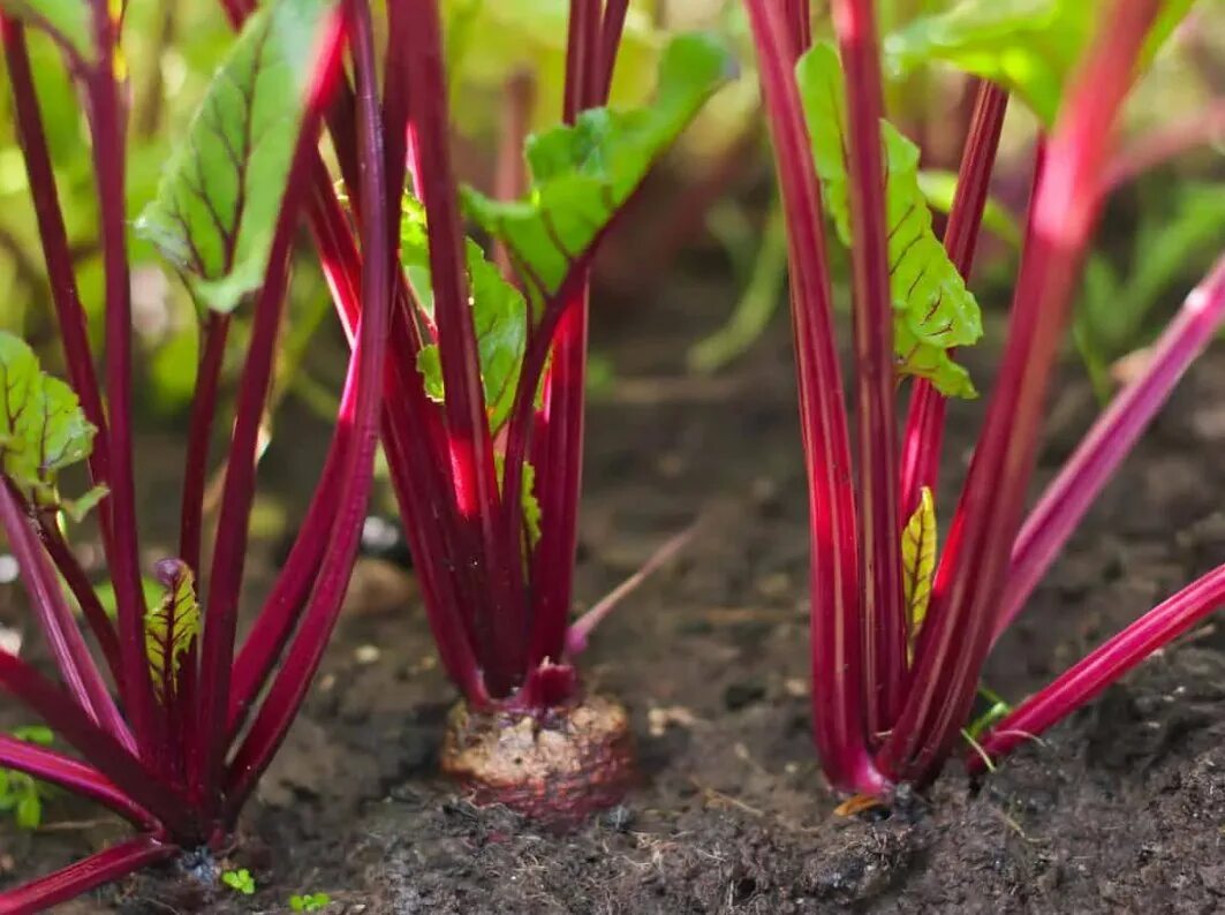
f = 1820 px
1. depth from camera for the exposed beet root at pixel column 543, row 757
roughly 40.6 cm
